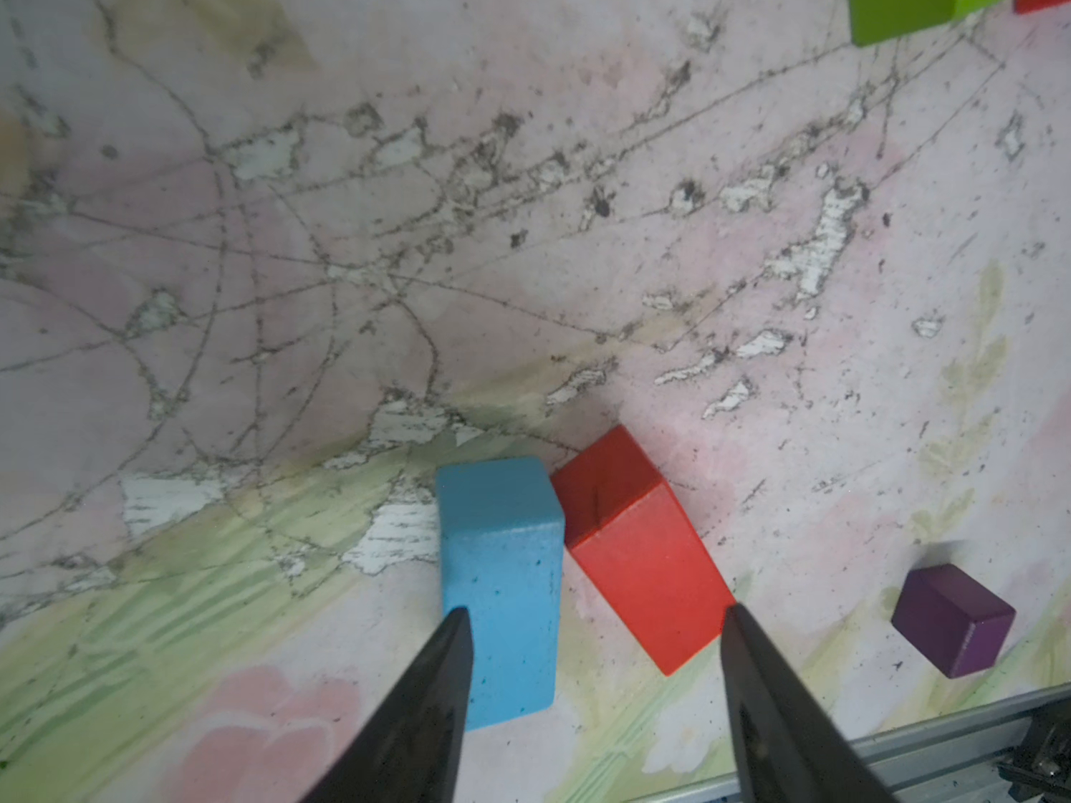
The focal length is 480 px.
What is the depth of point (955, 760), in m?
0.302
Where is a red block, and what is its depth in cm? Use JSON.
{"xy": [633, 541], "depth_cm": 12.1}
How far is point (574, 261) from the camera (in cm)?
12.5
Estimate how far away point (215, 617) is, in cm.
12.2
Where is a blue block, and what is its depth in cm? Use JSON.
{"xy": [500, 506], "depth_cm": 11.6}
